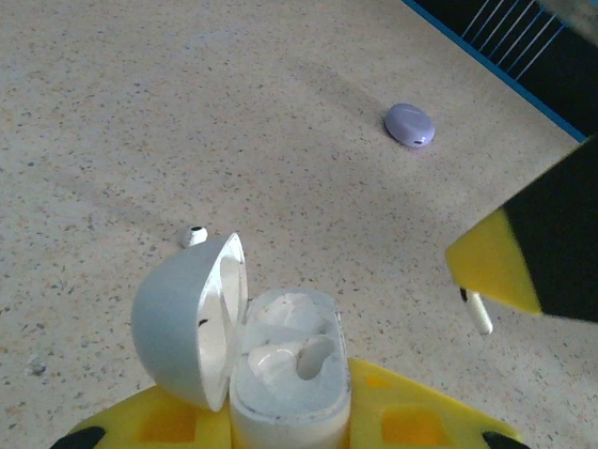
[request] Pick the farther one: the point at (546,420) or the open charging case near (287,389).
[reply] The point at (546,420)
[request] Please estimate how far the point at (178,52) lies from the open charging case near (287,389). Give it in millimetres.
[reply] 361 millimetres
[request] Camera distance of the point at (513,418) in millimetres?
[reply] 256 millimetres
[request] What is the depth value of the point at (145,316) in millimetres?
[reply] 64 millimetres
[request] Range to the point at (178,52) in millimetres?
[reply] 363 millimetres
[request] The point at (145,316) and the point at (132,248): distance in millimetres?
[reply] 183 millimetres
